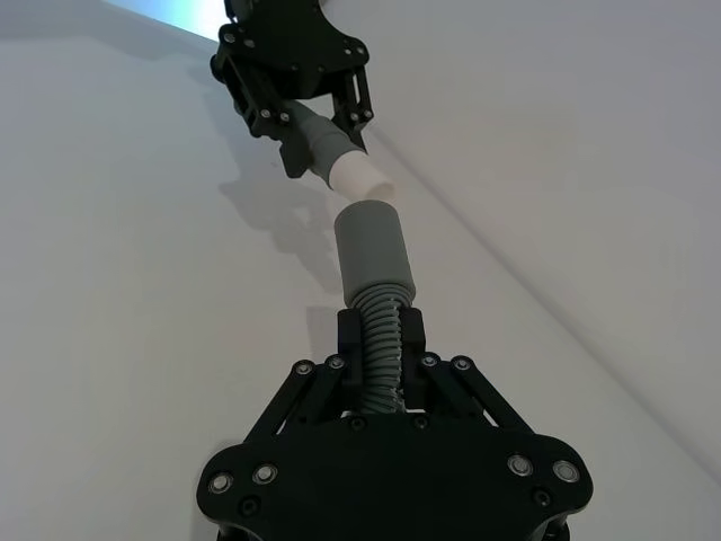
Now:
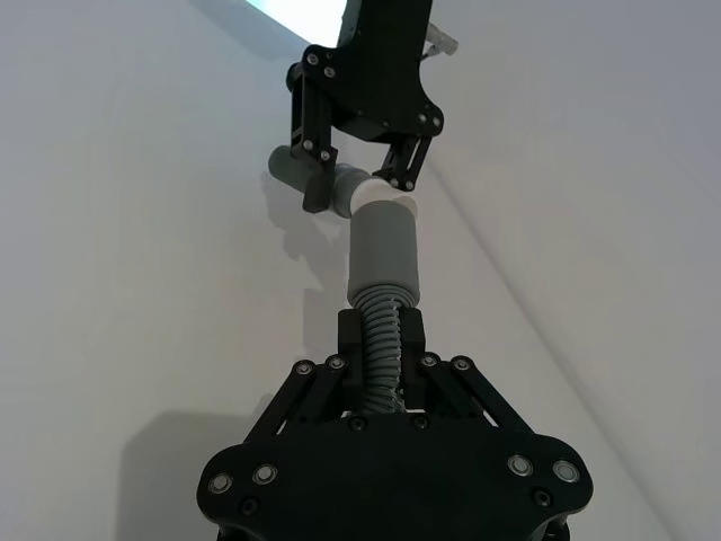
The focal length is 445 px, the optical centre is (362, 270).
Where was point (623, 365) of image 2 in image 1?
[593, 290]
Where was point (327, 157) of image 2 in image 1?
moved
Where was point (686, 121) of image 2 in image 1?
[599, 46]
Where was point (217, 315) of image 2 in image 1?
[185, 334]
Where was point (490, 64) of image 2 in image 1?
[409, 32]
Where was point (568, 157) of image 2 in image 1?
[501, 105]
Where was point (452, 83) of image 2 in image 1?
[378, 59]
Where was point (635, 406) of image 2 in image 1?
[612, 325]
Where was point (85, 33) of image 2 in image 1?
out of view
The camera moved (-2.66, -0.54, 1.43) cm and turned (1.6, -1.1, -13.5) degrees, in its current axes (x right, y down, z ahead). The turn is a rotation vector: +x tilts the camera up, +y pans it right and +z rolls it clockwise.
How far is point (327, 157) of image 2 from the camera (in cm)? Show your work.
Same point in image 1: it moved, so can't triangulate
Depth ≈ 21.4 cm
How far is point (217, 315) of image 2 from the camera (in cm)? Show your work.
Same point in image 1: (185, 334)
Lens distortion: small
Without the rotation = (185, 334) rotated by (-1.6, 1.1, 13.5) degrees = (183, 304)
Disparity in x = 183 − 217 = -34 px
Pixels from centre = 183 − 362 = -179 px
Depth = (focal length × move right − pixels from centre × move ahead) / disparity = (445 × (-2.66) − (-179) × 1.43) / (-34) = (-1183.7 − (-255.97)) / (-34) = -927.73 / (-34) = 27.3 cm
